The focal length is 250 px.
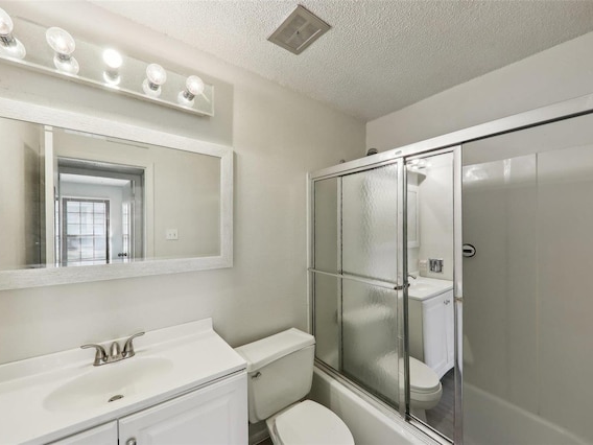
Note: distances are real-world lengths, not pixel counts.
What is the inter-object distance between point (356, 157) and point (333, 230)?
82 centimetres

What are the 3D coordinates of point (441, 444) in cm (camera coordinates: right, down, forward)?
(67, 103, 116)

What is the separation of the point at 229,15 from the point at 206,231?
1063 mm

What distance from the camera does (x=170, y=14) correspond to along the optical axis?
1.15 metres

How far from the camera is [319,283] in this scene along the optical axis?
5.99ft

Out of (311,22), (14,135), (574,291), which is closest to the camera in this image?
(14,135)

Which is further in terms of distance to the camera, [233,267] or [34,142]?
[233,267]

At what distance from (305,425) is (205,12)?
6.87 ft

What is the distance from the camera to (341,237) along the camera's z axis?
5.75 ft

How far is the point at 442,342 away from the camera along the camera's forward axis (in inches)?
51.3

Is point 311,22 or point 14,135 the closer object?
point 14,135

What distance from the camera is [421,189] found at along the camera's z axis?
133 cm

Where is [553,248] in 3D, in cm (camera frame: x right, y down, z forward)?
(154, 15, 150)

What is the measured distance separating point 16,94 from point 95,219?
55cm

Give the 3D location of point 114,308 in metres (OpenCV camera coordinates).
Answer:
(-0.84, 0.40, 1.13)

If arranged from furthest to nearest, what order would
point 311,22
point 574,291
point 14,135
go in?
point 574,291 → point 311,22 → point 14,135

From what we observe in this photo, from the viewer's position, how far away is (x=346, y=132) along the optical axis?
6.98 feet

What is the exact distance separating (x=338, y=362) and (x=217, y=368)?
1.04m

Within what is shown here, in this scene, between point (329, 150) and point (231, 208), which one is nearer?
point (231, 208)

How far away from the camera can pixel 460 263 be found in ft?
3.67

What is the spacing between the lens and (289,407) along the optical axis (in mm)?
1442

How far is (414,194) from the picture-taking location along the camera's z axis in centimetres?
134

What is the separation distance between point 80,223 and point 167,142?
538 mm
